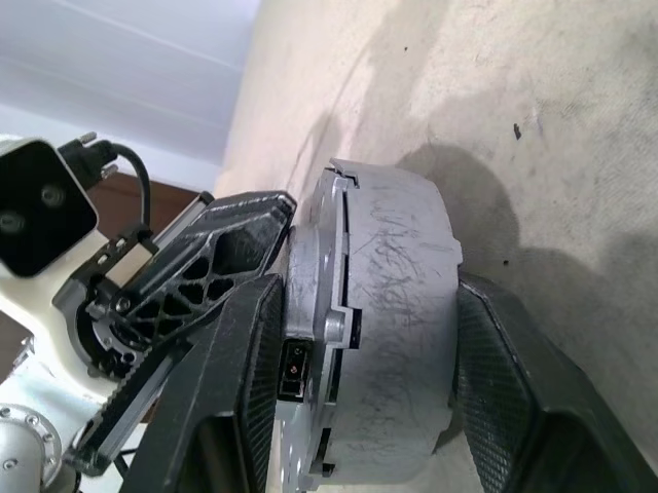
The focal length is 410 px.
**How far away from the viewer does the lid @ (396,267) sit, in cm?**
8.6 cm

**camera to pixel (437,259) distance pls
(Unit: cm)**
8.7 cm

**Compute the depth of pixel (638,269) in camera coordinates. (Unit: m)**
0.073 m

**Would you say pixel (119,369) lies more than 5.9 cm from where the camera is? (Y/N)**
Y

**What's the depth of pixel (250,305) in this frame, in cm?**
8.0 cm

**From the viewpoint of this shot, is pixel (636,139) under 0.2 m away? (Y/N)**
Y

